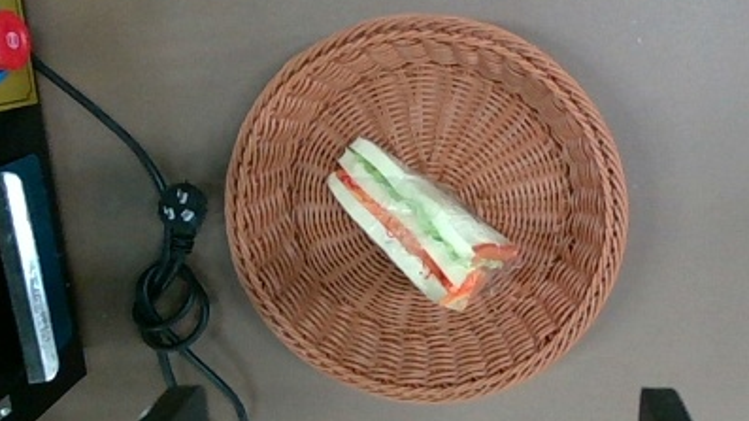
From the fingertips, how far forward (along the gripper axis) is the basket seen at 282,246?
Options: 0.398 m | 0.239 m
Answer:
0.398 m
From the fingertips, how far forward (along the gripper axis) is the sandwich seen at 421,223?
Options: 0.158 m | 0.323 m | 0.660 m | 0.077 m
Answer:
0.323 m
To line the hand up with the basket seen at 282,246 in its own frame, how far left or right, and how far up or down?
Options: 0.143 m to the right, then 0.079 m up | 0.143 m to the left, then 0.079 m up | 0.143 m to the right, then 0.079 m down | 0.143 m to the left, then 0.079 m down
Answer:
0.143 m to the left, then 0.079 m down
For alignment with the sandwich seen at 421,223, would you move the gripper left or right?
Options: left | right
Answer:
left
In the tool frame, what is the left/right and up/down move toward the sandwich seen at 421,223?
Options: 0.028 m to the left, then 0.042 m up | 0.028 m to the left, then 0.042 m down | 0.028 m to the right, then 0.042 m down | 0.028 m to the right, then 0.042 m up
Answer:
0.028 m to the left, then 0.042 m down
